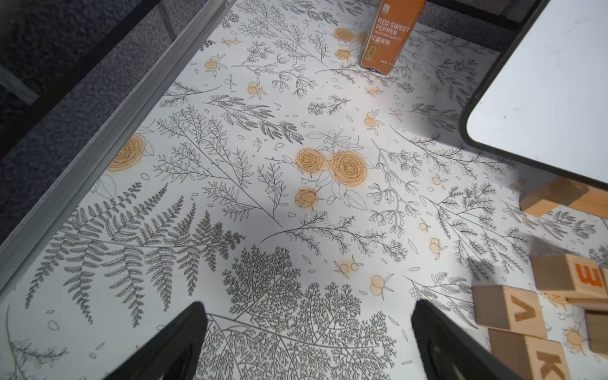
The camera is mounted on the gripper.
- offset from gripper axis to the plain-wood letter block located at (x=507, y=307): right: 5.9 inches, down: 2.3 inches
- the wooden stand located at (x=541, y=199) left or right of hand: right
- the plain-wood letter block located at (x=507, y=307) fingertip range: 6.5 inches
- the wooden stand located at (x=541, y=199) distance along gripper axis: 4.9 inches
